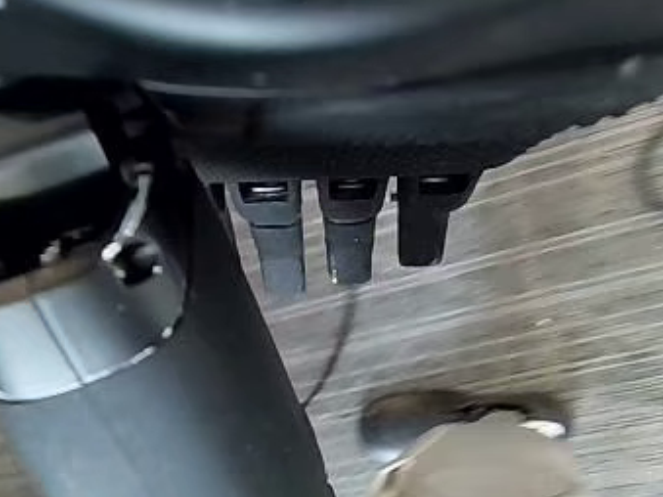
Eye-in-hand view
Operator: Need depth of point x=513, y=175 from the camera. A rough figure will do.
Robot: about 0.55 meters
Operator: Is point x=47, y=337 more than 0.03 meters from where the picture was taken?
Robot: yes
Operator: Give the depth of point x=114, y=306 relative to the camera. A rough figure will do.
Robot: about 0.06 meters
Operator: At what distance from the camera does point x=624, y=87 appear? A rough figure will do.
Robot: about 0.07 meters
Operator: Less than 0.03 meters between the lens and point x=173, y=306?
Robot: no
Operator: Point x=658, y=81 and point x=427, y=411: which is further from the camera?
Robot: point x=427, y=411
